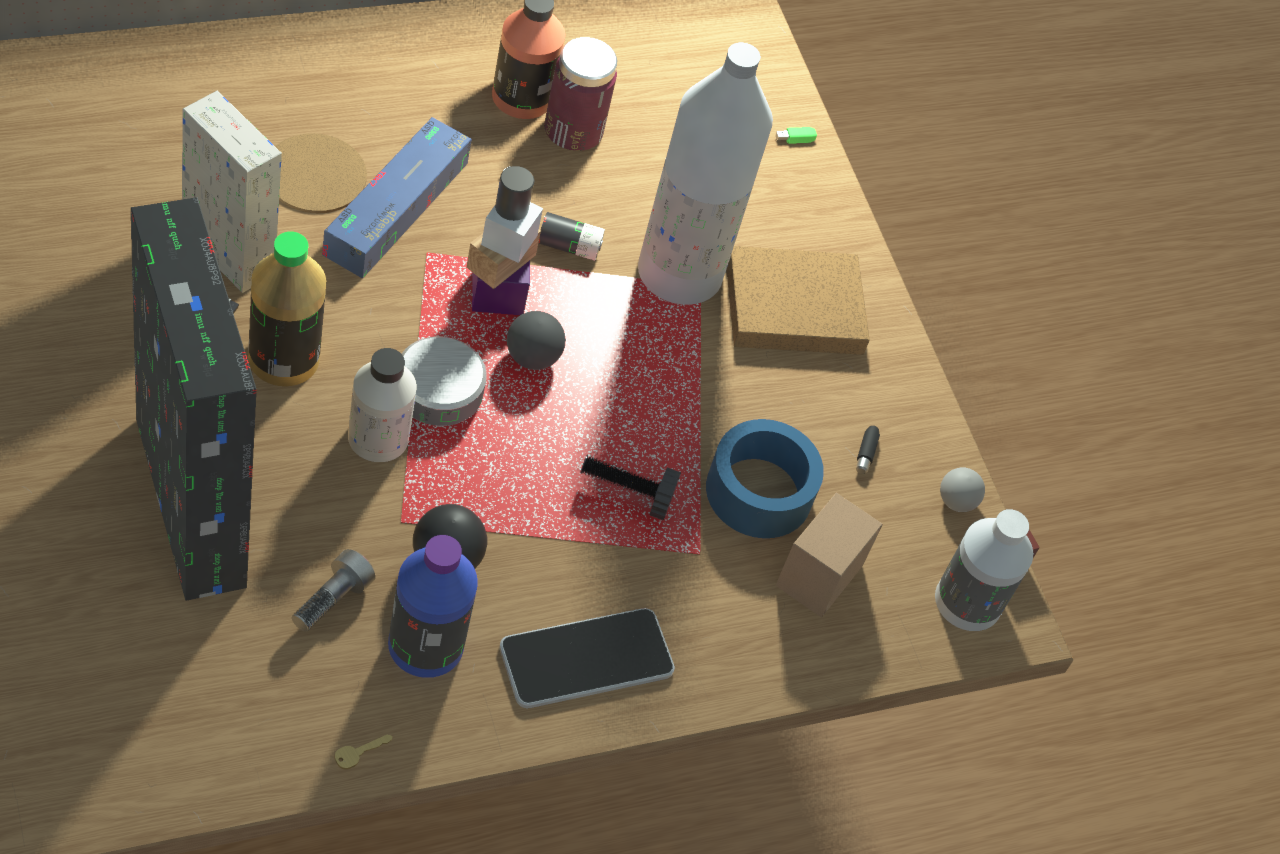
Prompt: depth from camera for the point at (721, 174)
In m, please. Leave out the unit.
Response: 2.05

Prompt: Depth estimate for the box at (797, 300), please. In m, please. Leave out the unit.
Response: 2.20

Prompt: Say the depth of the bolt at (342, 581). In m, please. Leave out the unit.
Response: 1.93

